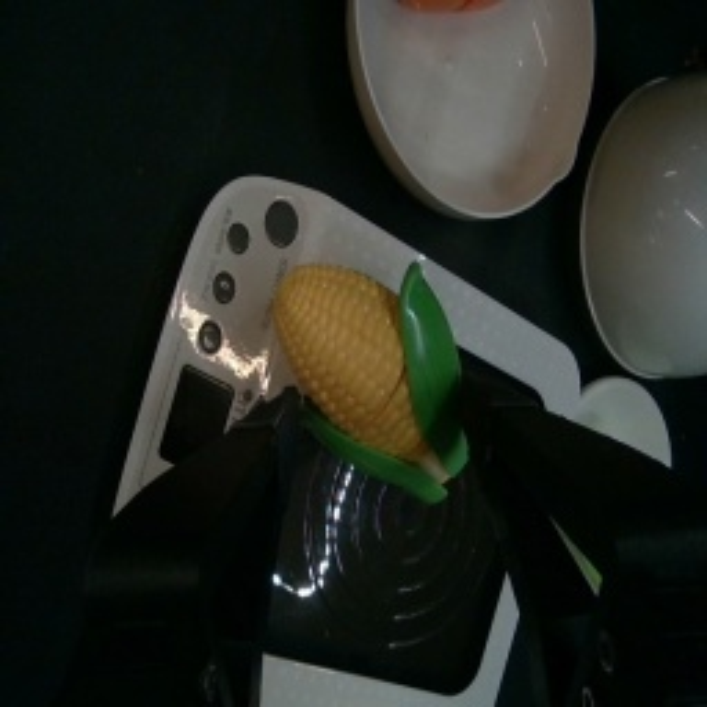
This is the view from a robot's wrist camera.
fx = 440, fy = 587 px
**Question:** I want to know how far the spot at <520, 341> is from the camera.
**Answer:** 19.4 cm

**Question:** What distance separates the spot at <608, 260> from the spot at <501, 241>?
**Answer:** 5.3 cm

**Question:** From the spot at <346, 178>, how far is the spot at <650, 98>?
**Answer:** 15.8 cm

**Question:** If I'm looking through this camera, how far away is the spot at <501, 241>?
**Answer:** 22.4 cm

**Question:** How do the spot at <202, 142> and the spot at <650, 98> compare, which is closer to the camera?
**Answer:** the spot at <202, 142>

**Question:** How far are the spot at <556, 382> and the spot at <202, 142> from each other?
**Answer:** 17.6 cm

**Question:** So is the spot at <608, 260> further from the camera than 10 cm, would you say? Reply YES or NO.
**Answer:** YES

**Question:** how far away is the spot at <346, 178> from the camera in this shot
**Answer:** 19.8 cm

